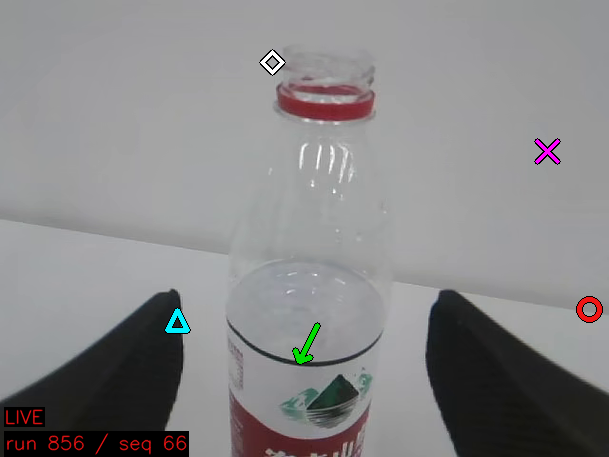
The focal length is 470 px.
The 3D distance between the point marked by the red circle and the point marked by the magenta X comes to 6.5 inches.
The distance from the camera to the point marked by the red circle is 17.0 inches.
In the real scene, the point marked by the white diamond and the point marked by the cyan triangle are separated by 11.9 inches, point to point.
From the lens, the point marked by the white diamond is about 14.8 inches away.
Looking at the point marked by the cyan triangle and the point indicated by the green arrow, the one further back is the point indicated by the green arrow.
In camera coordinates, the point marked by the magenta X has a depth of 14.6 inches.
